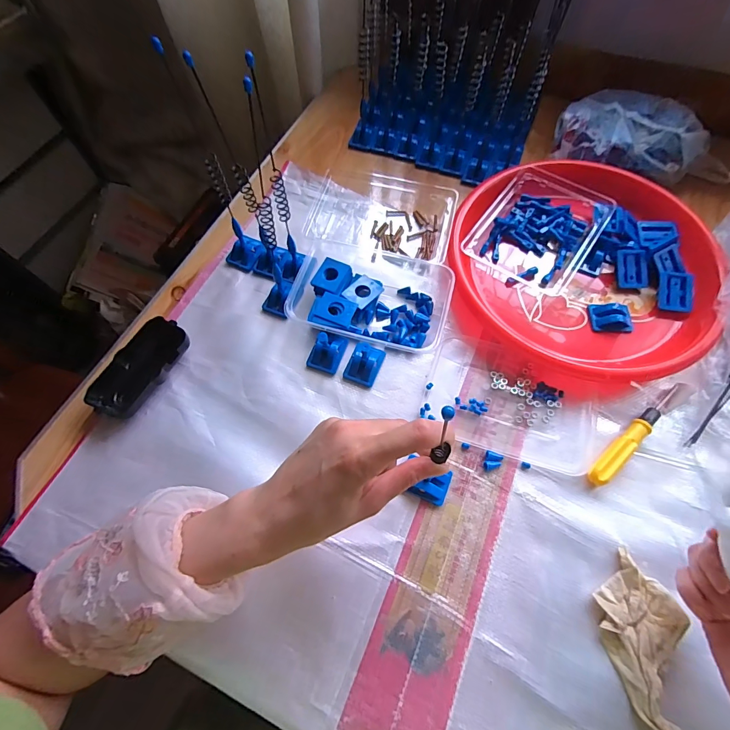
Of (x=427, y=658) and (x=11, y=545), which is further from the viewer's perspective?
(x=11, y=545)

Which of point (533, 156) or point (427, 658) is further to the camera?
point (533, 156)

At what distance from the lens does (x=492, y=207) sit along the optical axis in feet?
1.514

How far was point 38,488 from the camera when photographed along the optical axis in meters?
0.361

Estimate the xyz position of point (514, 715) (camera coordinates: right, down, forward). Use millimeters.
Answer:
(113, 266, 289)

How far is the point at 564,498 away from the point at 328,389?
0.250 meters

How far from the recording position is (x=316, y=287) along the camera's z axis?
435mm

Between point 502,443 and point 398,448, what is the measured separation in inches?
7.41

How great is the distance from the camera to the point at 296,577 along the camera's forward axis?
12.75 inches

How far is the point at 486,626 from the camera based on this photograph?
0.313m

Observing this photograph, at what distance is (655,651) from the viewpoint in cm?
29.3

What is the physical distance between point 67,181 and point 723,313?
1307 millimetres

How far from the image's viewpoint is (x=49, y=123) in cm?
86.8

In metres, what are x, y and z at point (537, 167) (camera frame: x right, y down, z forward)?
(0.220, -0.252, 0.486)

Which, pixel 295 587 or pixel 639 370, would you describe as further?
pixel 639 370

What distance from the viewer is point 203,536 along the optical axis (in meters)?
0.265

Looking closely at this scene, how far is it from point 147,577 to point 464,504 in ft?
0.838

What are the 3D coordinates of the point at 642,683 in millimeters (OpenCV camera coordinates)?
(209, 239, 286)

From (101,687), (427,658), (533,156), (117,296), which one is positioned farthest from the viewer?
(117,296)

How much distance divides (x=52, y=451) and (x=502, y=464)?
1.443 feet

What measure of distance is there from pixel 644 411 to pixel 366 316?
0.305 m

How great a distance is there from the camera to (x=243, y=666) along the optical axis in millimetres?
299

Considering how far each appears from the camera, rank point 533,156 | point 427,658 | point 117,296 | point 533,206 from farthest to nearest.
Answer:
point 117,296, point 533,156, point 533,206, point 427,658
